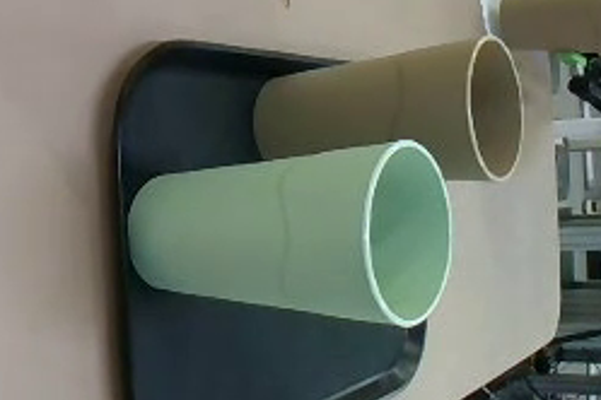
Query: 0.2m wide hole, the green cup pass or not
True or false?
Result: true
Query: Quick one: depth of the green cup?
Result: ~0.378m
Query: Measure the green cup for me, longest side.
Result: ~0.169m
